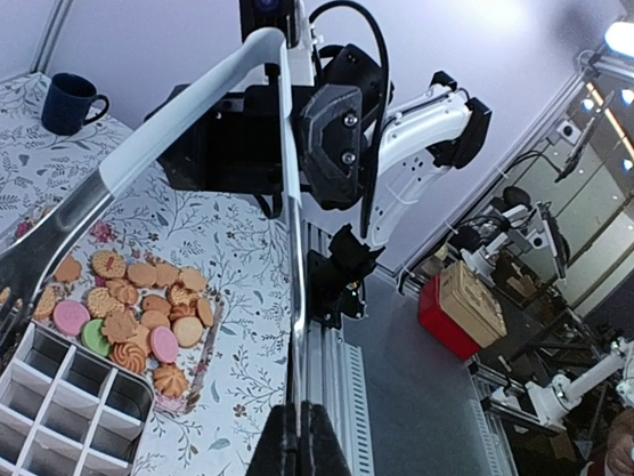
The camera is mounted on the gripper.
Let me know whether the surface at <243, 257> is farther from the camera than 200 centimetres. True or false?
false
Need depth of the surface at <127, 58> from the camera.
69.2 centimetres
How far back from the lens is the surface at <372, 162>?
37.5 centimetres
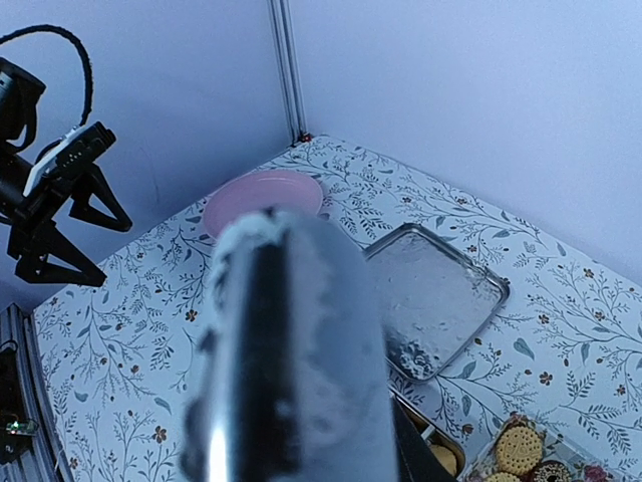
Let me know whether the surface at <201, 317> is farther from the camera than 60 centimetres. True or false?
false
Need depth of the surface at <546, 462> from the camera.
22.1 centimetres
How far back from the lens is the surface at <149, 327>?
40.9 centimetres
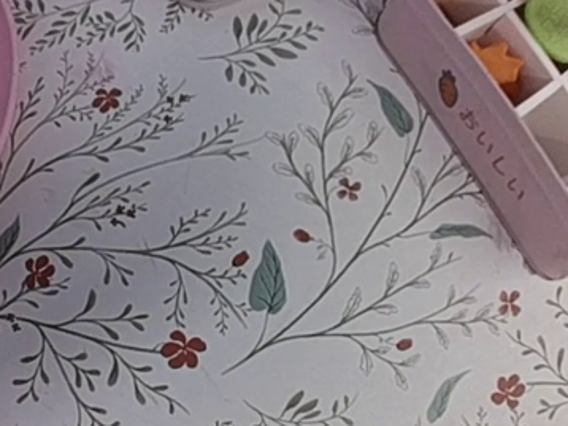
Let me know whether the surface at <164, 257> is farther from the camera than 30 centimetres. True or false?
false
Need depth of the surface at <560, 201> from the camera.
22.0 centimetres
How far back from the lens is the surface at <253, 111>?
26.4 centimetres
